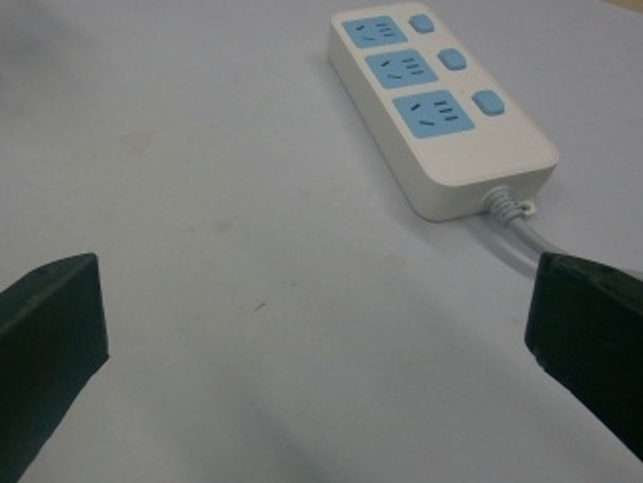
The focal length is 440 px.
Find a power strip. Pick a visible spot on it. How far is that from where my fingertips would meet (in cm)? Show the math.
Where the fingertips would meet: at (310, 274), depth ≈ 11.2 cm
Power strip: at (465, 145), depth ≈ 21.6 cm
Ahead = object depth − fingertip depth = 21.6 − 11.2 = 10.4 cm
Right of the fingertips ≈ 8.5 cm
Down from the fingertips ≈ -5.6 cm
Total distance = √(ahead² + right² + down²) = √(10.4² + 8.5² + (-5.6)²) = 14.6 cm
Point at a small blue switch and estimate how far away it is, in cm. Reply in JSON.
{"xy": [485, 97], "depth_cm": 23.3}
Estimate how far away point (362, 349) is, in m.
0.184
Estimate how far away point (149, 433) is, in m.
0.166
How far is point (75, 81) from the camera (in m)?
0.302
